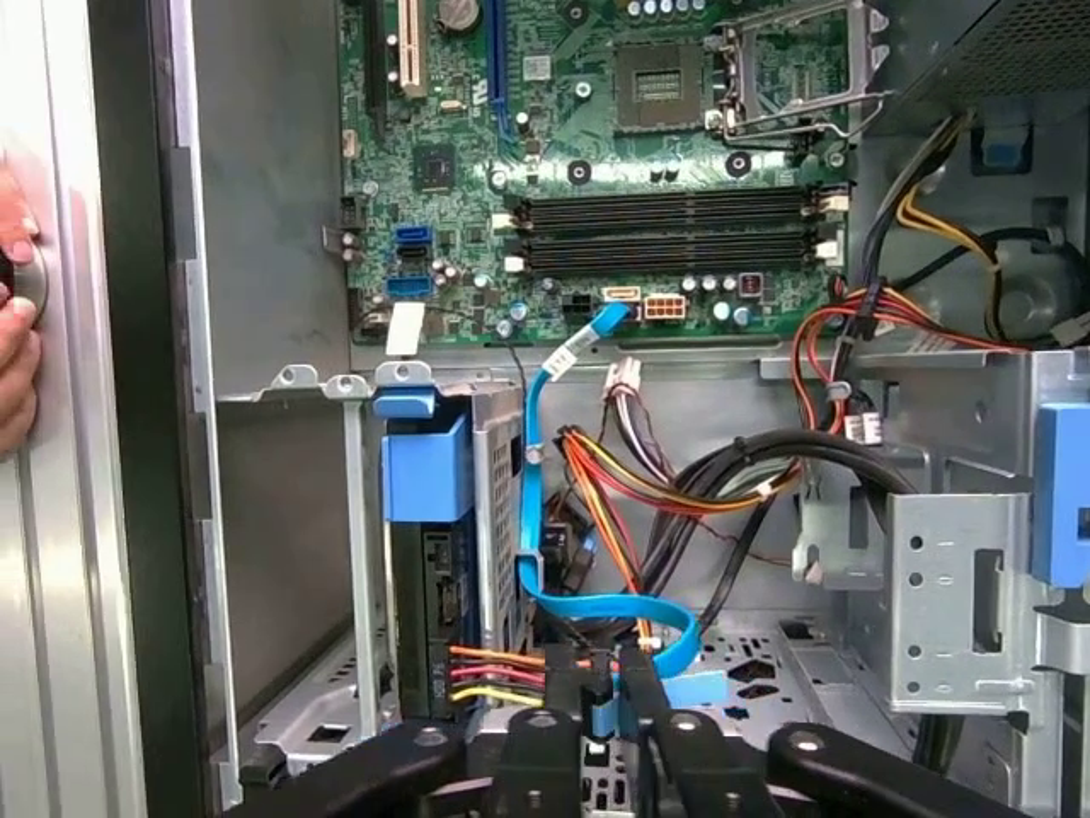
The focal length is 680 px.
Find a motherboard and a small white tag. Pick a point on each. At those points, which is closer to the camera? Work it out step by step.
Motherboard: pixel (542, 171), depth ≈ 32.8 cm
Small white tag: pixel (406, 322), depth ≈ 28.3 cm
Comparison: 28.3 < 32.8
Closer to the camera: small white tag
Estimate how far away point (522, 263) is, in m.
0.313
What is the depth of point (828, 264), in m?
0.314
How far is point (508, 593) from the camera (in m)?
0.244
